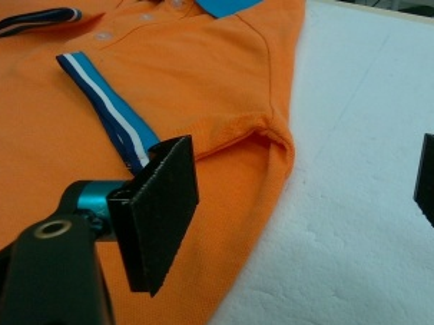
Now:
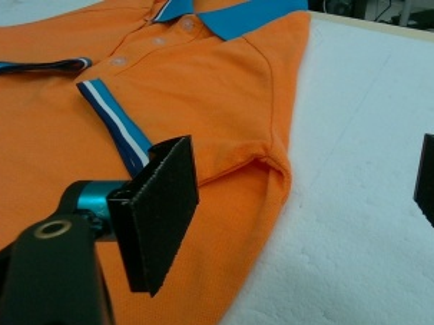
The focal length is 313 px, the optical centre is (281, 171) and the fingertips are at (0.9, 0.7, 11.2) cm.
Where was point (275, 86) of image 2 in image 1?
[272, 63]
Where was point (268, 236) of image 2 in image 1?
[271, 213]
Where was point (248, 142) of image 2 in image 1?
[247, 115]
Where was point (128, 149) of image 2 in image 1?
[114, 124]
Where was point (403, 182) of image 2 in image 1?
[410, 157]
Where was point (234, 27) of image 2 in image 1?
[226, 5]
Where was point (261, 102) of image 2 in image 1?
[258, 78]
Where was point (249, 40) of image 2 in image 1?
[243, 18]
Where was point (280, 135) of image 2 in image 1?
[280, 109]
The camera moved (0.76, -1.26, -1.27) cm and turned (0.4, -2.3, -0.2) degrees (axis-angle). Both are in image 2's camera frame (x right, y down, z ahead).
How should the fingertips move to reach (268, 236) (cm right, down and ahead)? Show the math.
Same point in image 1: (271, 213)
Lens distortion: small
Corrected for the turn = (271, 213) rotated by (-0.4, 2.3, 0.2) degrees = (283, 215)
Shift in y = 215 − 236 = -21 px
Pixels from centre = 215 − 171 = 44 px
Depth = (focal length × move down − pixels from centre × move ahead) ÷ shift = (313 × (-1.26) − 44 × (-1.27)) ÷ (-21) = (-394.38 − (-55.88)) ÷ (-21) = -338.5 ÷ (-21) = 16.1 cm
Right of the camera = (x − centre x) × depth ÷ focal length = (268 − 281) × 16.1 ÷ 313 = -0.7 cm
Down from the camera = (y − centre y) × depth ÷ focal length = (236 − 171) × 16.1 ÷ 313 = 3.3 cm
From the fingertips = (right, down, depth) − fingertips = (-0.7, 3.3, 16.1) − (0.9, 0.7, 11.2) = (-1.6, 2.6, 4.9) cm
Is that point where the fingertips would close? no
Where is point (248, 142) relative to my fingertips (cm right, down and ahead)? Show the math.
Same point in image 1: (247, 115)
Lens distortion: small
Corrected for the turn = (247, 115) rotated by (-0.4, 2.3, 0.2) degrees = (260, 117)
Shift in y = 117 − 142 = -25 px
Pixels from centre = 117 − 171 = -54 px
Depth = (focal length × move down − pixels from centre × move ahead) ÷ shift = (313 × (-1.26) − (-54) × (-1.27)) ÷ (-25) = (-394.38 − 68.58) ÷ (-25) = -462.96 ÷ (-25) = 18.5 cm
Right of the camera = (x − centre x) × depth ÷ focal length = (248 − 281) × 18.5 ÷ 313 = -2.0 cm
Down from the camera = (y − centre y) × depth ÷ focal length = (142 − 171) × 18.5 ÷ 313 = -1.7 cm
From the fingertips = (right, down, depth) − fingertips = (-2.0, -1.7, 18.5) − (0.9, 0.7, 11.2) = (-2.9, -2.4, 7.3) cm
Is that point where the fingertips would close? no
